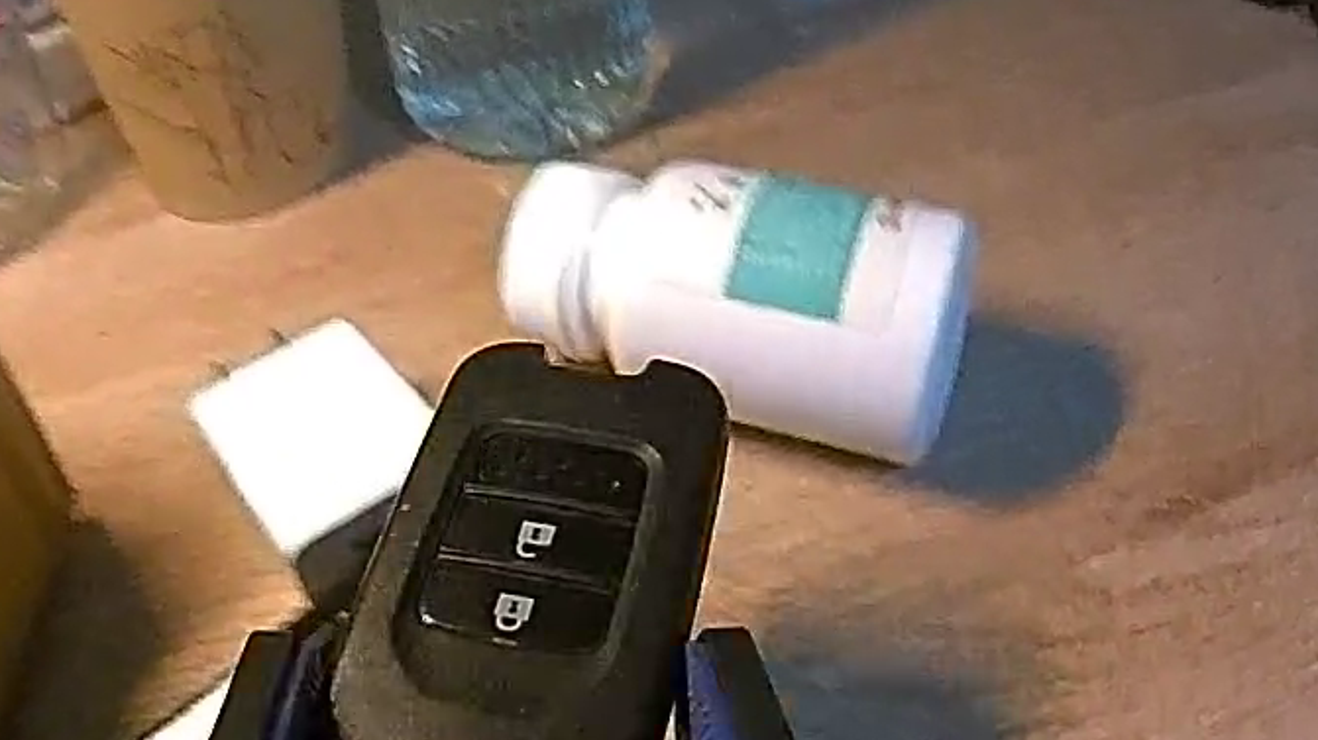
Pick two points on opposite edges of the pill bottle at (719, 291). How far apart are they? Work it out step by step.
Physical size ≈ 7.9 cm
Opposite edges: (500, 241), (964, 348)
Size in the image = √((964 − 500)² + (348 − 241)²) = 476 px
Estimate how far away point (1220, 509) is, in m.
0.179
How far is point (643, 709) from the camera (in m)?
0.109
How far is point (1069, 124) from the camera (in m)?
0.259
